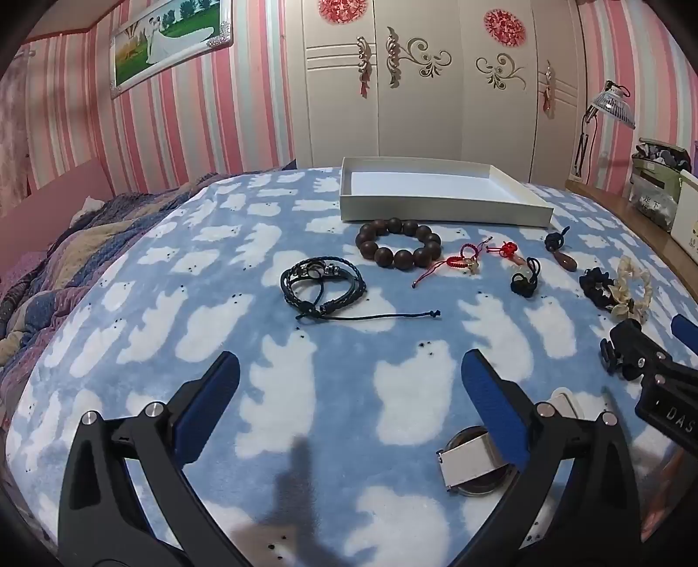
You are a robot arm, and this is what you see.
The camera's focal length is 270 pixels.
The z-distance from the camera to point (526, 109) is 89.8cm.
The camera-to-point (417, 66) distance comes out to 87.8cm.
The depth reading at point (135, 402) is 13.6cm.
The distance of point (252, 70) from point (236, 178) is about 147.2cm.
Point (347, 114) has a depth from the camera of 104.5cm.
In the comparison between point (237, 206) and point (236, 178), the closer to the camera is point (237, 206).
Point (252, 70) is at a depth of 134.2cm.
